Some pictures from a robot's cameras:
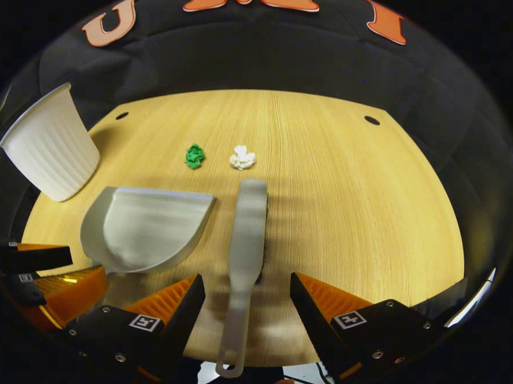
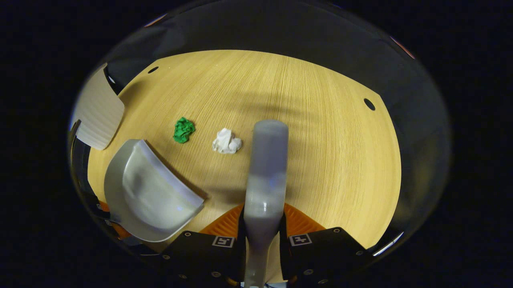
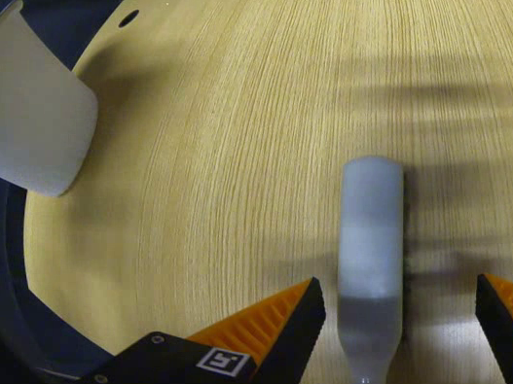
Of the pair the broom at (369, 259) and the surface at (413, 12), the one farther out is the surface at (413, 12).
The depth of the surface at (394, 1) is twenty-four centimetres.
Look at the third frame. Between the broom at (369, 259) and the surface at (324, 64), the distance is nineteen centimetres.
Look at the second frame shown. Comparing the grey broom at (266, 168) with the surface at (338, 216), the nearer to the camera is the grey broom at (266, 168).
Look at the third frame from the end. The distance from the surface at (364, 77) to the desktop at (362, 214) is fifty-six centimetres.
